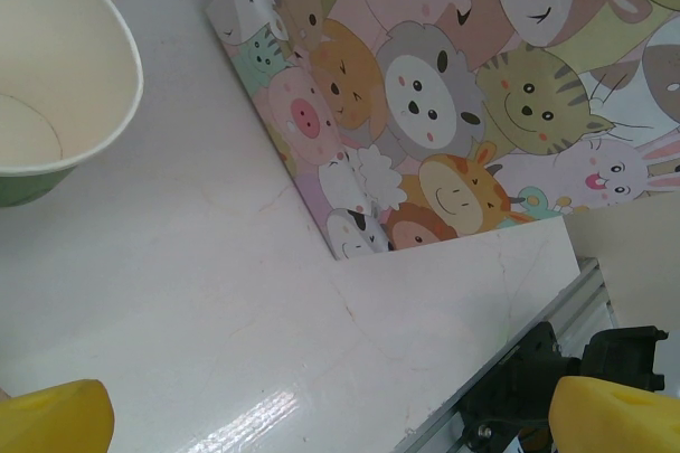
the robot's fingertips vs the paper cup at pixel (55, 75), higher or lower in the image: lower
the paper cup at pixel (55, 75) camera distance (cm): 20.8
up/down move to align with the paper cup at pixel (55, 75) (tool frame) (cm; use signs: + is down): -5.2
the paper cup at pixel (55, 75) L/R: left
